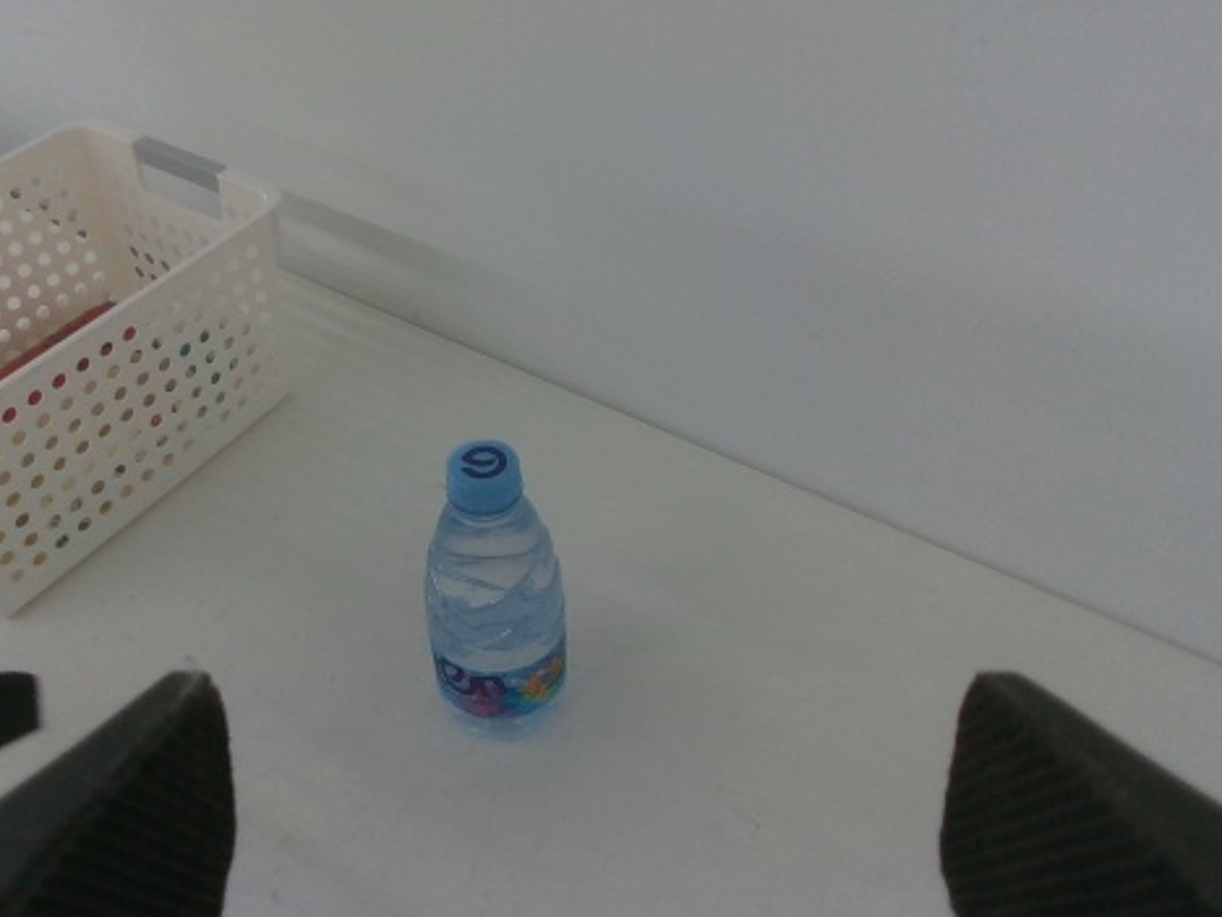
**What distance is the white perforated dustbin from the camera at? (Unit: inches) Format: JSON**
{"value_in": 23.9}

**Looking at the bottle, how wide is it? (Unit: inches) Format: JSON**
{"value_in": 2.3}

